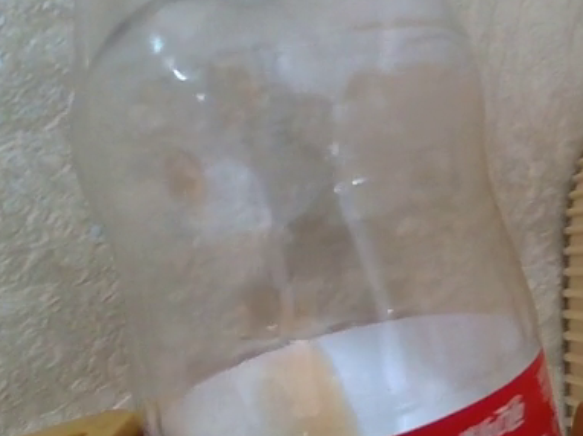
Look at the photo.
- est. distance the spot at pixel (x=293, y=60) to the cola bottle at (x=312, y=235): 4 centimeters
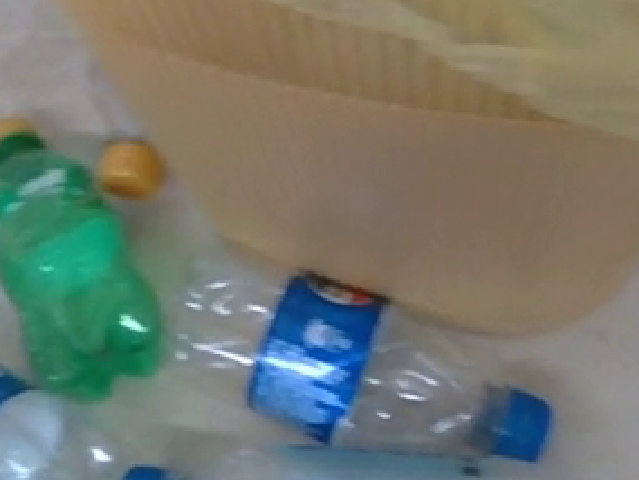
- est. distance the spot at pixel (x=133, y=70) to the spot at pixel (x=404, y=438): 18 centimeters
